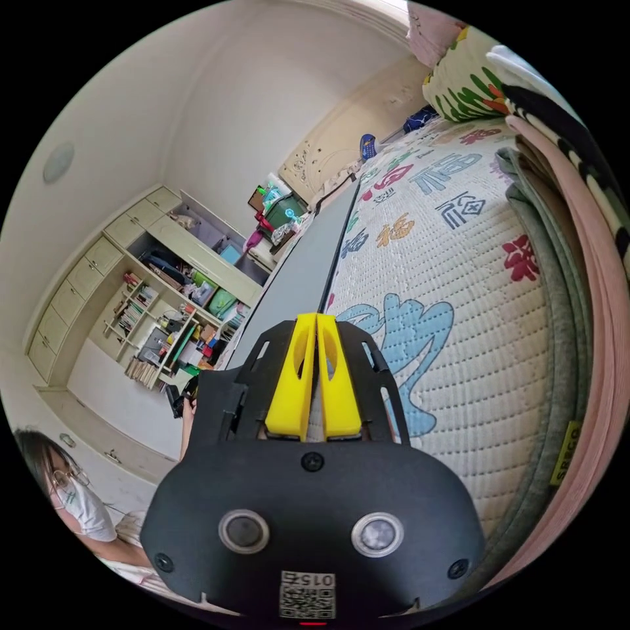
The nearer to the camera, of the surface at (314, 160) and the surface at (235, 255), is the surface at (314, 160).
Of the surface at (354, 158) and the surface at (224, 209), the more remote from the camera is the surface at (224, 209).
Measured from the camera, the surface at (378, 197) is 0.5 meters away.
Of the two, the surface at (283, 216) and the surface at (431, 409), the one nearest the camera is the surface at (431, 409).
